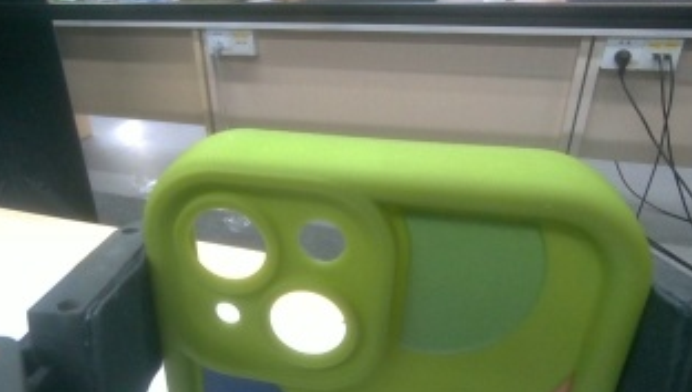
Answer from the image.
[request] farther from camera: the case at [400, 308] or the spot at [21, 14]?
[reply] The spot at [21, 14]
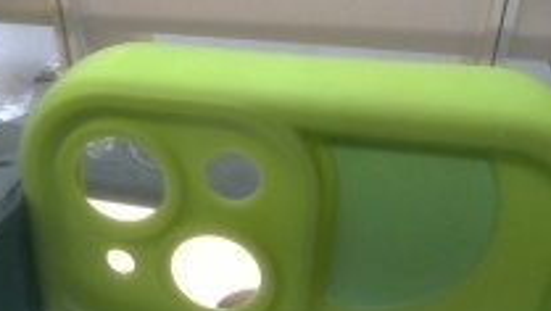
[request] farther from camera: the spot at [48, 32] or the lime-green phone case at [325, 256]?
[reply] The spot at [48, 32]
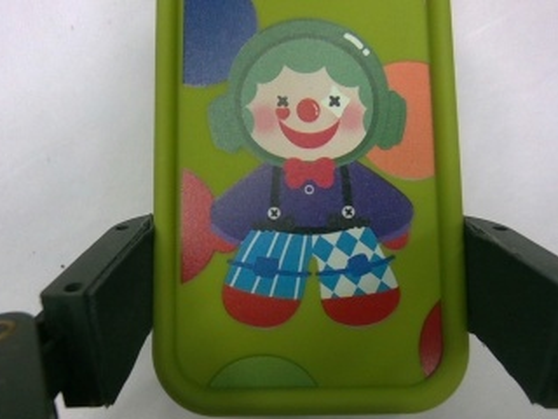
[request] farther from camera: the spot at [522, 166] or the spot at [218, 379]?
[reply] The spot at [522, 166]
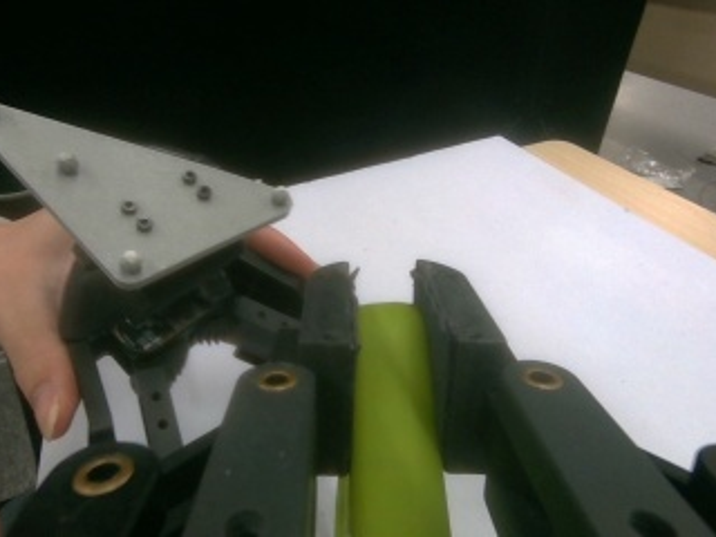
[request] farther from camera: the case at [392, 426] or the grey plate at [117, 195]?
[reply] The grey plate
